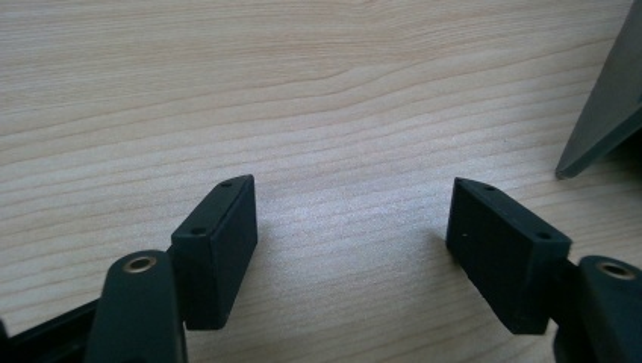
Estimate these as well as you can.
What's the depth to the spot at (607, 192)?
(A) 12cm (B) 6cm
(A) 12cm

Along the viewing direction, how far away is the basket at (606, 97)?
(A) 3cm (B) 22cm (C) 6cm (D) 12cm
(D) 12cm

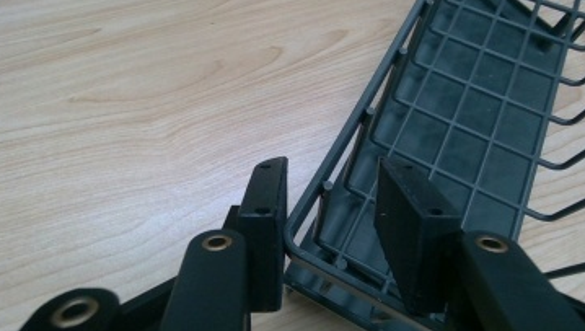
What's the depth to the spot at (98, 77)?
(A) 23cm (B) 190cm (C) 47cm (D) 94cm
(A) 23cm

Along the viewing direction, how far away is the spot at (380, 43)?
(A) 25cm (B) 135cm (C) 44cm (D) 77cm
(A) 25cm

